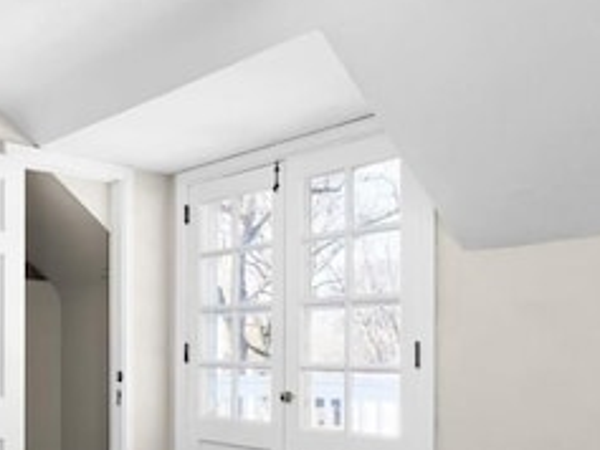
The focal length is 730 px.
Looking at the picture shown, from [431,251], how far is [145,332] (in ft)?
5.23

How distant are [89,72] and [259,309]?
4.51ft

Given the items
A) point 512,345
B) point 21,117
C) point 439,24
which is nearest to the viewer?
point 439,24

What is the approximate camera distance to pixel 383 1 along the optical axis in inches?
90.8

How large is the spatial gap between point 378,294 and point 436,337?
32cm

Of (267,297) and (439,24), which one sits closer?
(439,24)

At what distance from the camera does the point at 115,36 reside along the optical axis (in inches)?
106

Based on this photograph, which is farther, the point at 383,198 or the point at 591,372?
the point at 383,198

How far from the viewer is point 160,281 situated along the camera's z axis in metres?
3.92

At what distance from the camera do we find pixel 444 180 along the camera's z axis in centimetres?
273

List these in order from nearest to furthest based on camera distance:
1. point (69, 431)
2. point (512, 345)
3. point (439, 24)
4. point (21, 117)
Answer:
point (439, 24), point (512, 345), point (21, 117), point (69, 431)

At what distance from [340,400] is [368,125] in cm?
117

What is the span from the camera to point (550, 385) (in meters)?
2.67

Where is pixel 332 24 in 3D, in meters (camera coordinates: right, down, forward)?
(0.07, -0.60, 2.41)

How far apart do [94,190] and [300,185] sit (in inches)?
44.2

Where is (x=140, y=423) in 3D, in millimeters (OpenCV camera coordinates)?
(-841, 1048, 3681)

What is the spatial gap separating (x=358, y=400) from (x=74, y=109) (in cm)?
175

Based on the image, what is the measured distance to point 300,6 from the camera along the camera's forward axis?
7.90 ft

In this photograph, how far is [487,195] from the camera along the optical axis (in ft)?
8.87

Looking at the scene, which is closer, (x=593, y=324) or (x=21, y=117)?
(x=593, y=324)

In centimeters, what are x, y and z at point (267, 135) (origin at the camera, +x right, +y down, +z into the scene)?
(-17, -39, 344)

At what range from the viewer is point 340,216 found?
132 inches

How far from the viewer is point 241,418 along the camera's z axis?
11.8 feet
